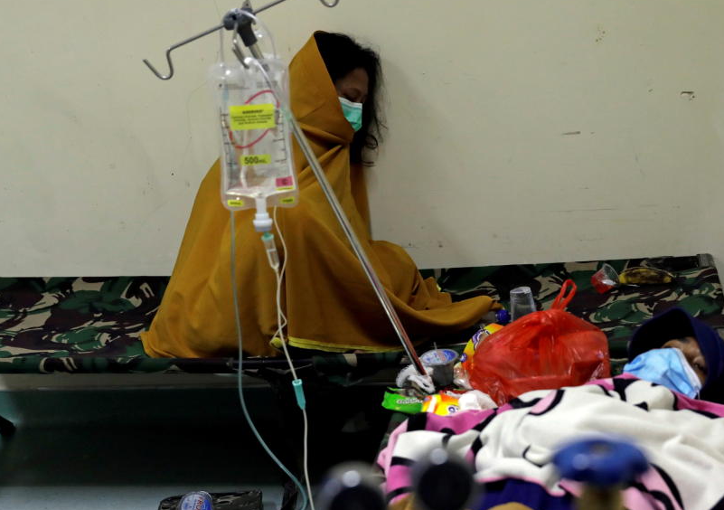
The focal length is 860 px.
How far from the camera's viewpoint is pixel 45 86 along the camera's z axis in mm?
2898

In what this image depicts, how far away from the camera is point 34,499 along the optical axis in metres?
2.49

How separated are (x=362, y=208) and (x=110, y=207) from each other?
0.89 meters

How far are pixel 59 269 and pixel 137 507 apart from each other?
3.42 feet

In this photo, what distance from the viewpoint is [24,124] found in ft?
9.66

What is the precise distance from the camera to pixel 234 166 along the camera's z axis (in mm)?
1768

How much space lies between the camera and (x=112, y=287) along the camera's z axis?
2985 millimetres

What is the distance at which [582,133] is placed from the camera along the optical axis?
272 cm

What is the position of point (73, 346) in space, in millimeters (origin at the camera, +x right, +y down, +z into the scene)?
(-841, 267, 2532)

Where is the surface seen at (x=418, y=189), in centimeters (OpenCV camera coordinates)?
(19, -22, 284)

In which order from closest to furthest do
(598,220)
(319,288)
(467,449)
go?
(467,449)
(319,288)
(598,220)

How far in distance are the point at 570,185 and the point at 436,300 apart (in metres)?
0.59

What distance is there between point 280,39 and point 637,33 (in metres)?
1.12

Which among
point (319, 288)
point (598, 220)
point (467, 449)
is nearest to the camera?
point (467, 449)

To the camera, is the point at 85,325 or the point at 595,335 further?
the point at 85,325

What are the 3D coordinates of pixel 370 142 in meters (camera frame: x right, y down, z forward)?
(0.03, -0.37, 2.79)

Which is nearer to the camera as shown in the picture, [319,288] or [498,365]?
[498,365]

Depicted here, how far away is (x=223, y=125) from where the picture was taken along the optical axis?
1.73 meters

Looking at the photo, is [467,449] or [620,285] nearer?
[467,449]

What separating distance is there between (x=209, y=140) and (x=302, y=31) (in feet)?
1.57

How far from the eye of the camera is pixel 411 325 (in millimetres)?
2418

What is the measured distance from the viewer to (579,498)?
0.71 m

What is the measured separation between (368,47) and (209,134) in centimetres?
60
